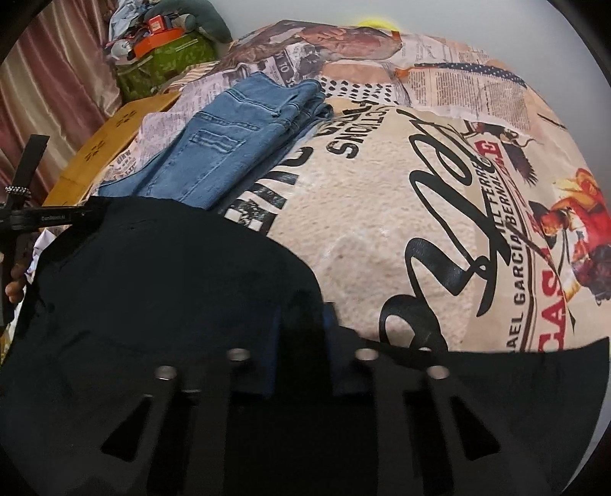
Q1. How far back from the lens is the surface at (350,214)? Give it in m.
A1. Approx. 0.133 meters.

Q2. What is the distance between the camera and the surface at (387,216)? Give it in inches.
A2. Approx. 5.0 inches.

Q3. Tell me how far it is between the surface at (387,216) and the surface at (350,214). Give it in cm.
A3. Approx. 2.2 centimeters.

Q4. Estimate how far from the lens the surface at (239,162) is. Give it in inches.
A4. Approx. 7.8 inches.

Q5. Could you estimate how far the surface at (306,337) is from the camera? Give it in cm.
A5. Approx. 9.9 centimeters.

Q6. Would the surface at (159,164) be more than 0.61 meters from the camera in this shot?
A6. No.

